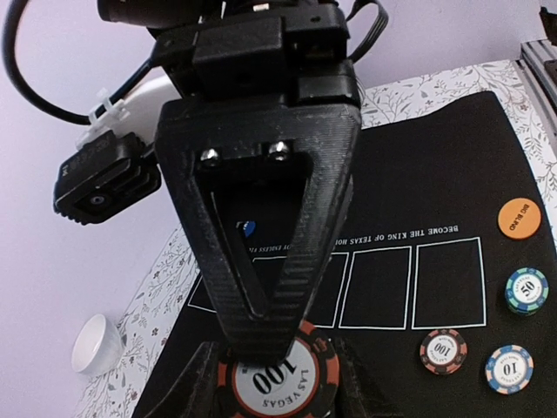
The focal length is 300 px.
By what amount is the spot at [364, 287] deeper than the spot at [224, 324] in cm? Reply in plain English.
21.7 cm behind.
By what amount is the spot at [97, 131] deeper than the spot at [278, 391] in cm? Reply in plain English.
4.7 cm behind.
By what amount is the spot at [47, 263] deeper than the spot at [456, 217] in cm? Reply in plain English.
13.4 cm behind.
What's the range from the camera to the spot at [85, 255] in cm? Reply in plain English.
That's 48.3 cm.
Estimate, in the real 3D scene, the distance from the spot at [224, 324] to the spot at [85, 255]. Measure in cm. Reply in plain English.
Straight line: 53.3 cm.
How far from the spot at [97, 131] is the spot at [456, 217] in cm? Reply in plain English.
Around 33.4 cm.
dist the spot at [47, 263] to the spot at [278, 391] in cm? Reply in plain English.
~54.6 cm
